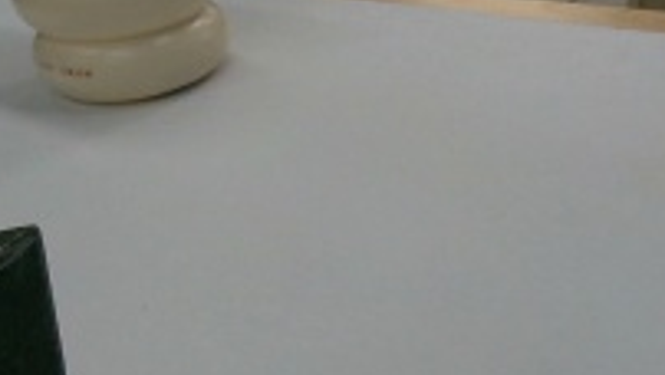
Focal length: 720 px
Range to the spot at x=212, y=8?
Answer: 39.2 centimetres
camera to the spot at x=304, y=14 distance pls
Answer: 48.9 centimetres
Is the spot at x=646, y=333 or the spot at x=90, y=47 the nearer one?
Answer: The spot at x=646, y=333
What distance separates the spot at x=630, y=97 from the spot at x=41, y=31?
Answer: 28.6 centimetres
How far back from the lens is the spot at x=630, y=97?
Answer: 33.5 centimetres
